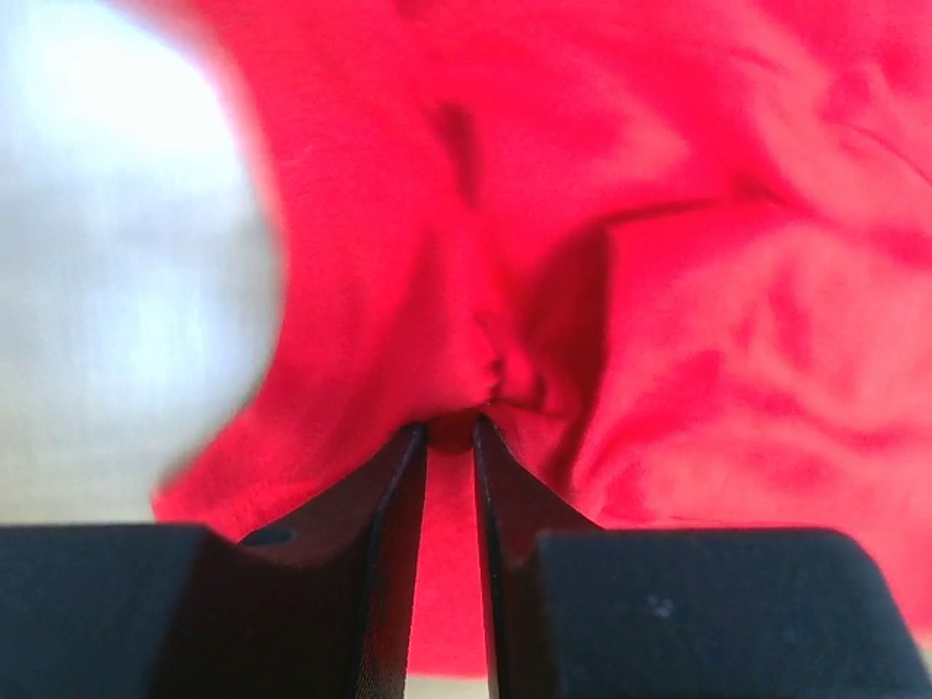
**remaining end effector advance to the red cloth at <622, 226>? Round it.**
3cm

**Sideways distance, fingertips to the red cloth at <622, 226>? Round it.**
4cm right

